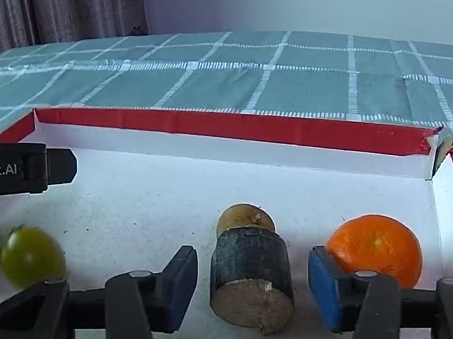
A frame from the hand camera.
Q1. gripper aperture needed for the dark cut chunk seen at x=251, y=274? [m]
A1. About 0.032 m.

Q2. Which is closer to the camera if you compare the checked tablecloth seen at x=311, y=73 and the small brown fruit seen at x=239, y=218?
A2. The small brown fruit is closer.

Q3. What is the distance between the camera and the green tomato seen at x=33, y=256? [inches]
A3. Close to 5.7 in.

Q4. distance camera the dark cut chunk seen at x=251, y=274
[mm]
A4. Around 148 mm.

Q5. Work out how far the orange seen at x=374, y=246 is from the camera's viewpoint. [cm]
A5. It's about 15.5 cm away.

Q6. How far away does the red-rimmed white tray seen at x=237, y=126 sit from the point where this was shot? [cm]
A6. 26.1 cm or so.

